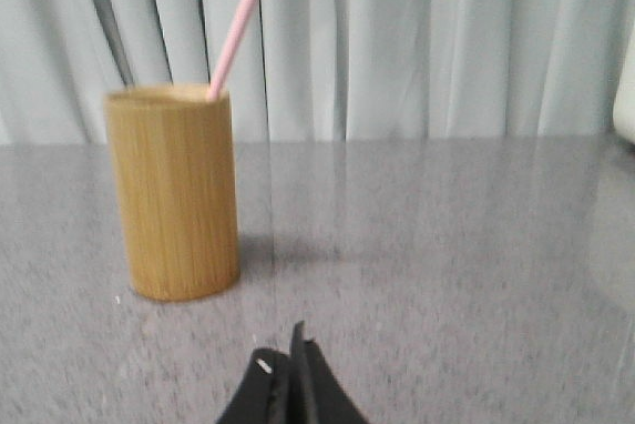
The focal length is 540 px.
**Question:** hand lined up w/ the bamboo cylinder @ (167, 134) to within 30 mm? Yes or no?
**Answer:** No.

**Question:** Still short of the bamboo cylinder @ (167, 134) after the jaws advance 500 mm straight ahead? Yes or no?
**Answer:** No.

